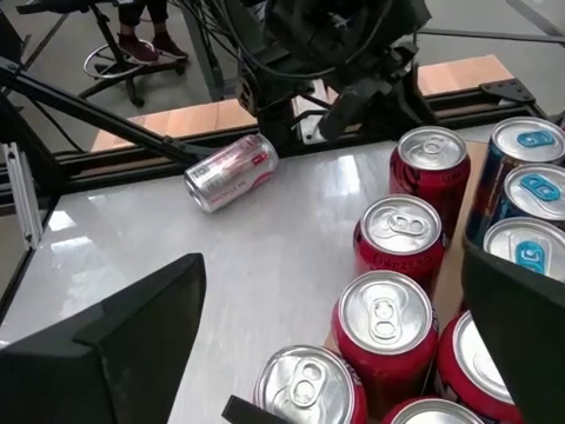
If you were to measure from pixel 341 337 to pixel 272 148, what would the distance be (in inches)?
13.49

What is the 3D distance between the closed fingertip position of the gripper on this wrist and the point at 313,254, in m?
0.34

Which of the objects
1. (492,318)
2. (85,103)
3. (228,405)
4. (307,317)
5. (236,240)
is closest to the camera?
(492,318)

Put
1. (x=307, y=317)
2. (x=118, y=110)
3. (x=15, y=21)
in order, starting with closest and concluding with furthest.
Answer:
(x=307, y=317)
(x=118, y=110)
(x=15, y=21)

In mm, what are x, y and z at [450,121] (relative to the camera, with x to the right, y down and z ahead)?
(247, -133, 547)

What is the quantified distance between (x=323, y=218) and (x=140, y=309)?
0.42 meters

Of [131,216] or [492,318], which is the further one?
[131,216]

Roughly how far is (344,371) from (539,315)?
14.0cm

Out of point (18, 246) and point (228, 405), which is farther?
point (18, 246)

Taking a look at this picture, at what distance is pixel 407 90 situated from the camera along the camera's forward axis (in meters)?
0.34

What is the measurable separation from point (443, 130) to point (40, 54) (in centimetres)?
373.2

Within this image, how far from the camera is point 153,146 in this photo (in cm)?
57.4

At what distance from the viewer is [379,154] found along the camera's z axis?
54.5cm

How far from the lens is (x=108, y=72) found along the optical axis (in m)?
2.40

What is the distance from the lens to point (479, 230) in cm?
31.9

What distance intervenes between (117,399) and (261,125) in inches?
19.71

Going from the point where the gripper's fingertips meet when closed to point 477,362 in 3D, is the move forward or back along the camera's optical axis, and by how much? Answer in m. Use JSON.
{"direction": "forward", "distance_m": 0.085}

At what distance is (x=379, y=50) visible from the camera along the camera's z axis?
33.6 centimetres

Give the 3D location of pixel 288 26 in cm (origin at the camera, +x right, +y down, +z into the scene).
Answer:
(0.6, -17.4, 35.3)

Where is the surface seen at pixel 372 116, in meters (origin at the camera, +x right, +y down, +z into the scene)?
(0.084, -0.089, 0.350)

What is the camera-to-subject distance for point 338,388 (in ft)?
0.65

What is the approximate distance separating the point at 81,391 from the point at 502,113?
2.033ft

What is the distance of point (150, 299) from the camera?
7.4 centimetres

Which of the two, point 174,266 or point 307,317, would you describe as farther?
point 307,317

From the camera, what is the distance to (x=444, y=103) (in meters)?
0.58

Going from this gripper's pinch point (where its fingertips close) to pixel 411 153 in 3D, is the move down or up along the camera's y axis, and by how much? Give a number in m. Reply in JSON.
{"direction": "up", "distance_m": 0.064}

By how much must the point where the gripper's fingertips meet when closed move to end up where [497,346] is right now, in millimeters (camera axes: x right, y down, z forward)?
(38, 15, -18)
